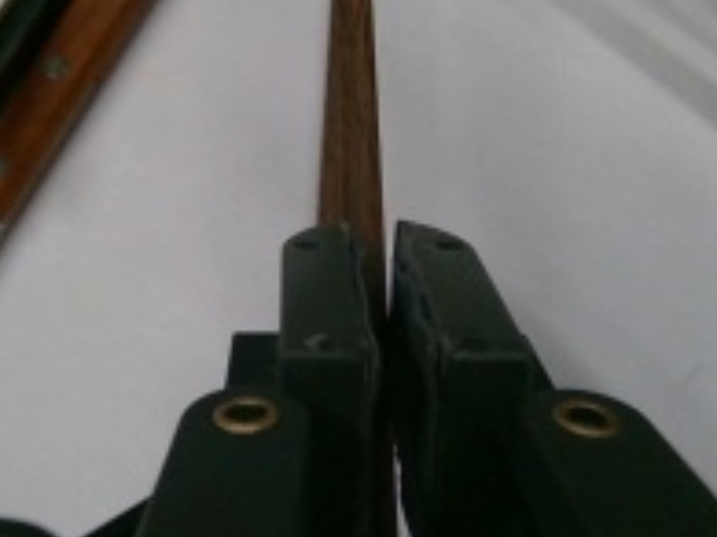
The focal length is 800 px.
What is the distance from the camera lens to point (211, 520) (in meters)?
0.057

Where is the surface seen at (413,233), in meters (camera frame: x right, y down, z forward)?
(0.006, -0.004, 0.097)

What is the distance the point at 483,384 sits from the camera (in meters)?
0.074

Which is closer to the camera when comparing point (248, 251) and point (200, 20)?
point (248, 251)

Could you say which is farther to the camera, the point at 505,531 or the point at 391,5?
the point at 391,5

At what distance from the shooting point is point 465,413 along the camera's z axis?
7.4 cm

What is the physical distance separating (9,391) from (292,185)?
69 mm

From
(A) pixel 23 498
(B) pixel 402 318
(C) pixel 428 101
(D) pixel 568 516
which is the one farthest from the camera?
(C) pixel 428 101

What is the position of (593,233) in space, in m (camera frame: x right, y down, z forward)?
(0.045, -0.007, 0.159)

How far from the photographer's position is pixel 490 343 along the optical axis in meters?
0.075

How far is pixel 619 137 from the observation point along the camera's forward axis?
16.8cm

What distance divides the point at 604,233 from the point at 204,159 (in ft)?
0.272

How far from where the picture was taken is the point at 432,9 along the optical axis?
0.185 metres

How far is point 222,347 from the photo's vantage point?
15.1cm

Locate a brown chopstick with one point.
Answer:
(351, 23)

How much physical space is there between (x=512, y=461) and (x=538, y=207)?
3.86 inches

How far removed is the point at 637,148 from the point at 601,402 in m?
0.107

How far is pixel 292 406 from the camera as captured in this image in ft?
0.230
